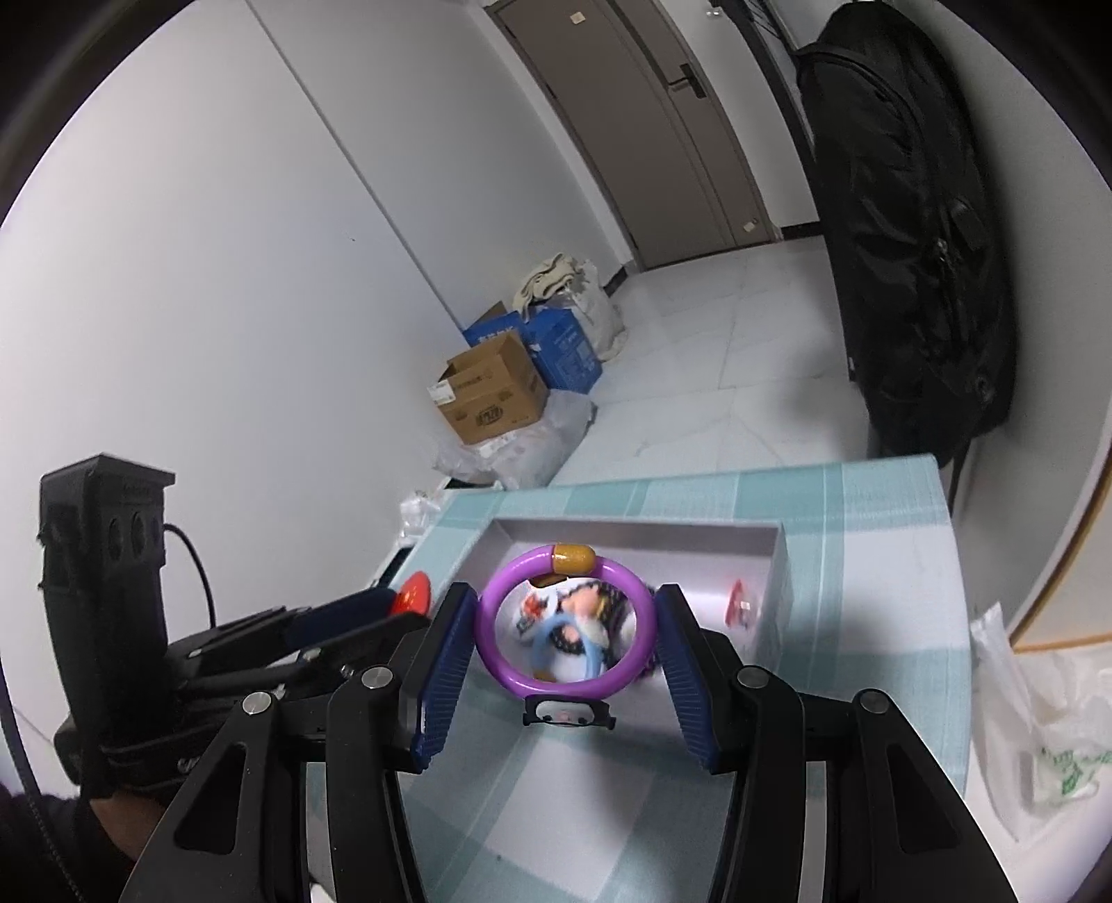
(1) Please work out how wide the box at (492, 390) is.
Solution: ~29.6 cm
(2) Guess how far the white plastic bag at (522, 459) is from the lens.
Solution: ~111.1 cm
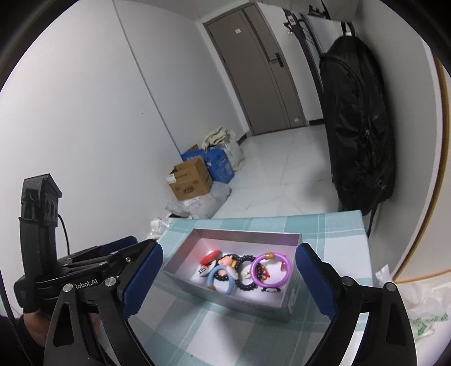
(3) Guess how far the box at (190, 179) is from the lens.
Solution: ~116.8 cm
